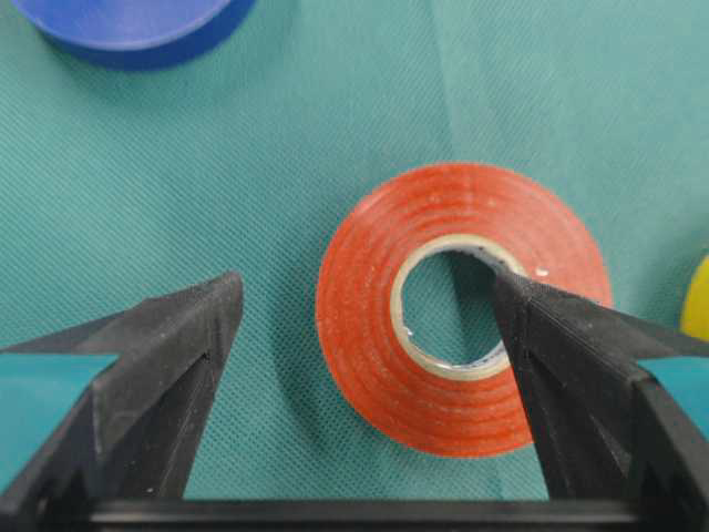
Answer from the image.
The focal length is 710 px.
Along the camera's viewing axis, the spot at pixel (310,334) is 0.196 metres out.
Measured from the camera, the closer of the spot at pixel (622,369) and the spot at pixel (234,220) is the spot at pixel (622,369).
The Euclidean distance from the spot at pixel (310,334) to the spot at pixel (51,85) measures 0.102 metres.
